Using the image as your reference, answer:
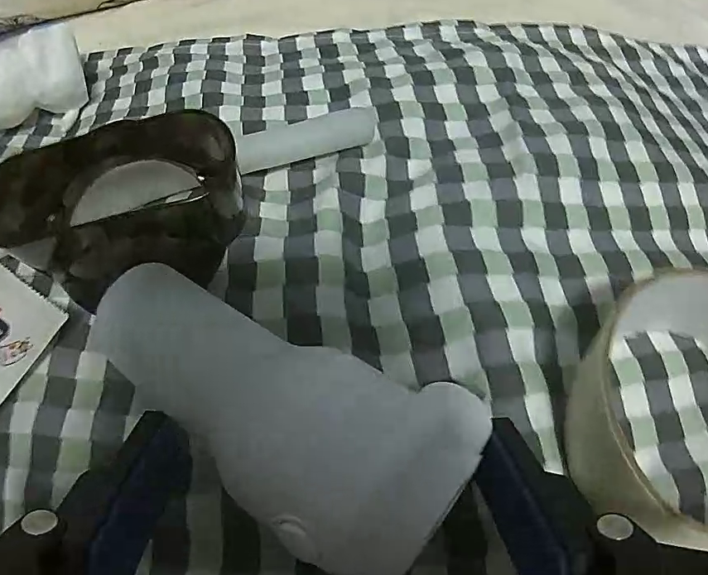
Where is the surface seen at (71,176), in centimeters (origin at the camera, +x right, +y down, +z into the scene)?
(-7.2, -2.8, 11.4)

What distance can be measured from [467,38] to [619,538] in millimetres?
235

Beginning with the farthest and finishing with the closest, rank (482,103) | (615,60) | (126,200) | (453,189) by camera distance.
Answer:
(615,60)
(482,103)
(453,189)
(126,200)

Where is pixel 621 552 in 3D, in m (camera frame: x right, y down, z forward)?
(0.043, 0.042, 0.065)

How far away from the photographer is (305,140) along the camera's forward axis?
19.0cm

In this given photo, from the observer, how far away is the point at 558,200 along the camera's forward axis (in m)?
0.174

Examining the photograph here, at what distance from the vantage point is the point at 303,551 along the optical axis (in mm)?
89

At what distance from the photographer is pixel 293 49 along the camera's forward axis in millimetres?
238

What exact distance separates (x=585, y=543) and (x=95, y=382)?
0.430 feet

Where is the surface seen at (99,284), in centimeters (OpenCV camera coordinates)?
(-7.0, -0.1, 12.9)

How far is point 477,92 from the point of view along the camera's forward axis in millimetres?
207

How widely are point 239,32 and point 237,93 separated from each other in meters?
0.068

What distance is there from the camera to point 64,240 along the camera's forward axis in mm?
115

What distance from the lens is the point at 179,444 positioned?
0.348 ft

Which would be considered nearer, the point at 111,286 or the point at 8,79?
the point at 111,286

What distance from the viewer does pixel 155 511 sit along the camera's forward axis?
0.293ft

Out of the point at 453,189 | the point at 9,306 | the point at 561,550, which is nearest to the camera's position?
the point at 561,550

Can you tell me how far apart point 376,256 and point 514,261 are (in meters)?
0.045

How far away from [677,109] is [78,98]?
0.298m

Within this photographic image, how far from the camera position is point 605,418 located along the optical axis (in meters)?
0.107

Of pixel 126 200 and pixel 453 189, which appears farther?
pixel 453 189

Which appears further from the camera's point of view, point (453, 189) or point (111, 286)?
point (453, 189)

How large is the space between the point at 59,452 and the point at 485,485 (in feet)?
0.368
